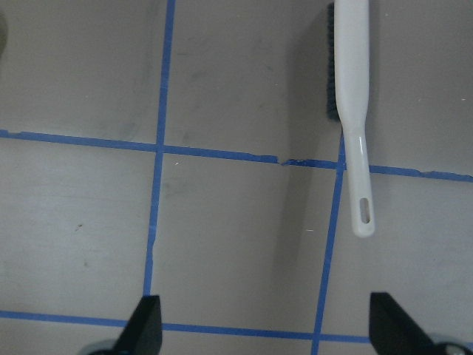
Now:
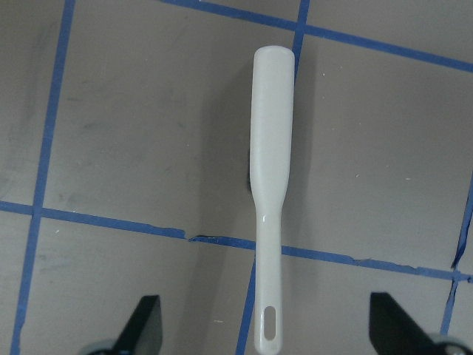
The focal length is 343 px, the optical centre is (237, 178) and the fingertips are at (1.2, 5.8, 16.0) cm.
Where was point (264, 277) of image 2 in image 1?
[356, 177]
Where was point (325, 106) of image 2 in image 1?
[389, 41]
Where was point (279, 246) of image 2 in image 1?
[366, 152]
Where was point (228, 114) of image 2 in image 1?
[307, 55]
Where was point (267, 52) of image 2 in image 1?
out of view
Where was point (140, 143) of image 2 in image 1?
[237, 86]
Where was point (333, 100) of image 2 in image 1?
[396, 36]
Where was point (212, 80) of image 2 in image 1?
[293, 28]
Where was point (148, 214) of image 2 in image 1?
[248, 145]
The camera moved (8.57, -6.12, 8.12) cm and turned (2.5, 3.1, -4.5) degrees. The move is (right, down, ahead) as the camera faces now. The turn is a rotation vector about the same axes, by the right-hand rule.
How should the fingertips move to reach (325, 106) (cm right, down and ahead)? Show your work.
Match in image 1: (389, 41)
Lens distortion: small
Corrected for the turn = (389, 41) rotated by (-2.5, -3.1, 4.5) degrees = (374, 72)
Parallax in x = 374 − 325 = 49 px
Pixels from centre = 374 − 237 = 137 px
Depth = (focal length × move right − pixels from centre × move ahead) / parallax = (343 × 8.57 − 137 × 8.12) / 49 = (2939.51 − 1112.44) / 49 = 1827.07 / 49 = 37.3 cm
Right of the camera = (x − centre x) × depth / focal length = (325 − 237) × 37.3 / 343 = 9.6 cm
Down from the camera = (y − centre y) × depth / focal length = (106 − 178) × 37.3 / 343 = -7.8 cm
Offset = (right, down, depth) − fingertips = (9.6, -7.8, 37.3) − (1.2, 5.8, 16.0) = (8.4, -13.6, 21.3) cm
Would closing now pinch that exact spot? no
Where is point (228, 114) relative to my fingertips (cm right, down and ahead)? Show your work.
Match in image 1: (307, 55)
Lens distortion: small
Corrected for the turn = (307, 55) rotated by (-2.5, -3.1, 4.5) degrees = (296, 78)
Parallax in x = 296 − 228 = 68 px
Pixels from centre = 296 − 237 = 59 px
Depth = (focal length × move right − pixels from centre × move ahead) / parallax = (343 × 8.57 − 59 × 8.12) / 68 = (2939.51 − 479.08) / 68 = 2460.43 / 68 = 36.2 cm
Right of the camera = (x − centre x) × depth / focal length = (228 − 237) × 36.2 / 343 = -0.9 cm
Down from the camera = (y − centre y) × depth / focal length = (114 − 178) × 36.2 / 343 = -6.8 cm
Offset = (right, down, depth) − fingertips = (-0.9, -6.8, 36.2) − (1.2, 5.8, 16.0) = (-2.1, -12.6, 20.2) cm
Would closing now pinch that exact spot? no
